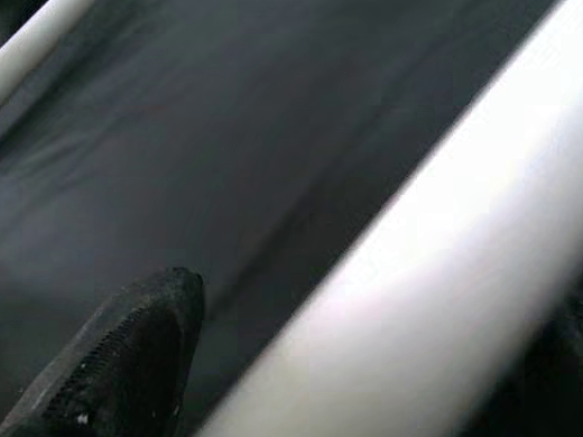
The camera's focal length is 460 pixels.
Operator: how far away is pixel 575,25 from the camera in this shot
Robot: 8.7 centimetres
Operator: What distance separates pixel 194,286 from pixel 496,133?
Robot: 6.5 centimetres
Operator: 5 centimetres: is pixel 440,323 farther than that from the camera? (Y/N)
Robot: Y
